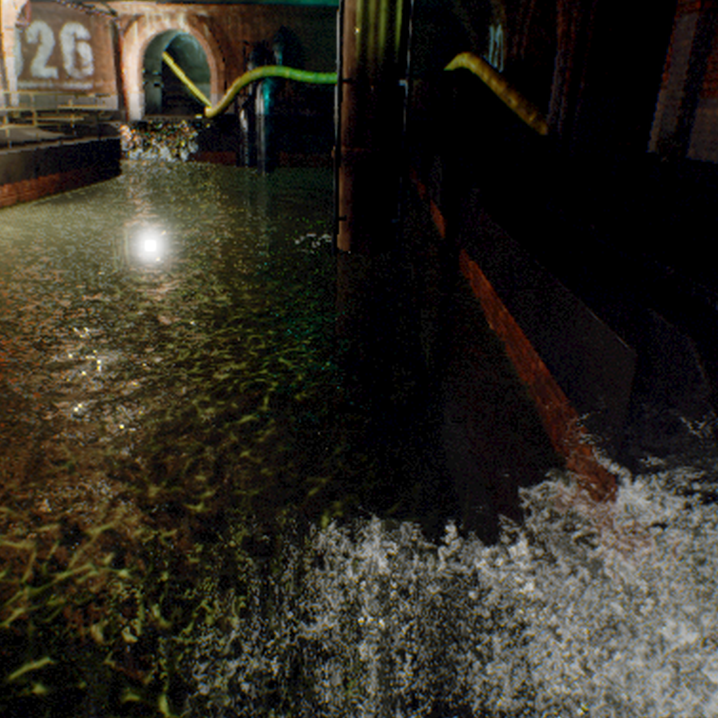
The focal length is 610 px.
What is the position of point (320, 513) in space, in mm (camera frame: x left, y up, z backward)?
(656, -2513, -10082)

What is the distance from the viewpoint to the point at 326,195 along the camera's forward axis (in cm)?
2477

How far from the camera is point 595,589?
3.98 metres

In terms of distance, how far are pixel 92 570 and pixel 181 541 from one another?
133cm

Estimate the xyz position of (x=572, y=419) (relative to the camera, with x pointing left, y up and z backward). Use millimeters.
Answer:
(-1508, -428, -4472)

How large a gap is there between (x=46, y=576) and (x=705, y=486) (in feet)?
29.7

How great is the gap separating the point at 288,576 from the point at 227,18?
26271mm

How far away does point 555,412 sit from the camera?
15.9ft

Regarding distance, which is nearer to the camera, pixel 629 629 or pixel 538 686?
pixel 629 629

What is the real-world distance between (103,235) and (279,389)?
8.87 metres

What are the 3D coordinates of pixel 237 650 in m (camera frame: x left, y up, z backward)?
(1.55, -3.64, -7.73)

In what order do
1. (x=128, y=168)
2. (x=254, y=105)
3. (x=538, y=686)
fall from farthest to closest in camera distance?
(x=128, y=168), (x=254, y=105), (x=538, y=686)

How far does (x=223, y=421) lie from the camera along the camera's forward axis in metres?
13.3

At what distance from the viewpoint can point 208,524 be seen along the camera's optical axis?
9843 millimetres

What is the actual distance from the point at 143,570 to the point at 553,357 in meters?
7.10

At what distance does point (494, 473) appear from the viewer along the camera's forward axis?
6.84m

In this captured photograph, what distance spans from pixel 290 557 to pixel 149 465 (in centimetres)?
391

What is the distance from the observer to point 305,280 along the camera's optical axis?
23.3 metres

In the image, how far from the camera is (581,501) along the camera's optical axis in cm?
415

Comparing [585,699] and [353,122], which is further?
[353,122]

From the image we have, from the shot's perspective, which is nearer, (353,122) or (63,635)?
(63,635)

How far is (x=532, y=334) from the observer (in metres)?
5.31

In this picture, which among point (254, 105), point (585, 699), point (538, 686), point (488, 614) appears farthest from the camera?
point (254, 105)
